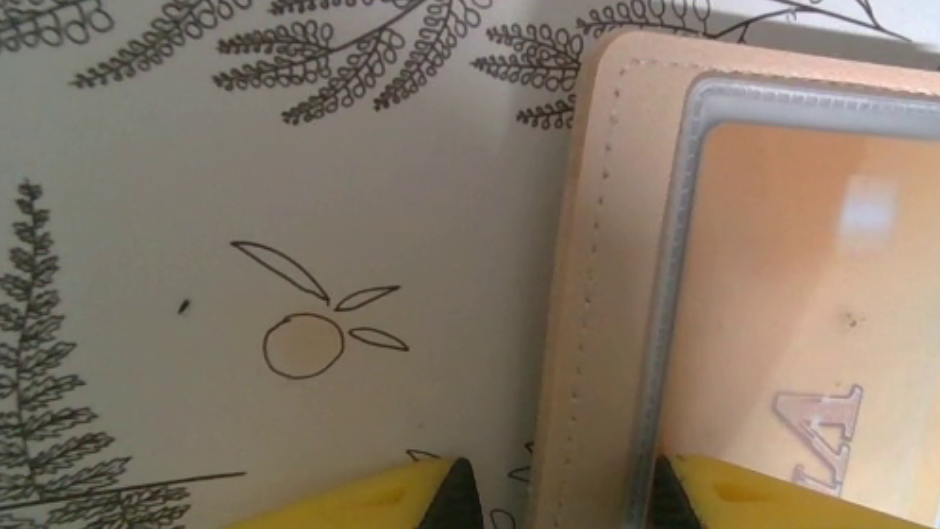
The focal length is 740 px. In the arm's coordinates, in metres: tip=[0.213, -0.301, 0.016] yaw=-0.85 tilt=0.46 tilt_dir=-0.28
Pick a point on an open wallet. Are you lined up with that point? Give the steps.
Open wallet: at (576, 333)
Where the gripper would land: (560, 487)
Offset right in the image ≈ 0.001 m
Offset up in the image ≈ 0.021 m
Image right, in the arm's axes = (cos(yaw), sin(yaw)) = (cos(-0.85), sin(-0.85)) = (0.660, -0.751)
Image up, in the arm's axes = (-sin(yaw), cos(yaw)) = (0.751, 0.660)
Move = offset right × image right + offset up × image up = 0.001 × (0.660, -0.751) + 0.021 × (0.751, 0.660) = (0.016, 0.013) m
Goal = tip + move = (0.213, -0.301) + (0.016, 0.013) = (0.229, -0.288) m
Length of the move = √(0.016² + 0.013²) = 0.021 m
Lined up (within 0.02 m)? 0.021 ≥ 0.02, so no
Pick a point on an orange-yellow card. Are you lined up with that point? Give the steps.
Orange-yellow card: at (823, 276)
Where the gripper would land: (560, 487)
Offset right in the image ≈ 0.039 m
Offset up in the image ≈ 0.023 m
Image right, in the arm's axes = (cos(yaw), sin(yaw)) = (cos(-0.85), sin(-0.85)) = (0.660, -0.751)
Image up, in the arm's axes = (-sin(yaw), cos(yaw)) = (0.751, 0.660)
Move = offset right × image right + offset up × image up = 0.039 × (0.660, -0.751) + 0.023 × (0.751, 0.660) = (0.043, -0.014) m
Goal = tip + move = (0.213, -0.301) + (0.043, -0.014) = (0.256, -0.315) m
Length of the move = √(0.043² + (-0.014)²) = 0.045 m
Lined up (within 0.02 m)? 0.045 ≥ 0.02, so no
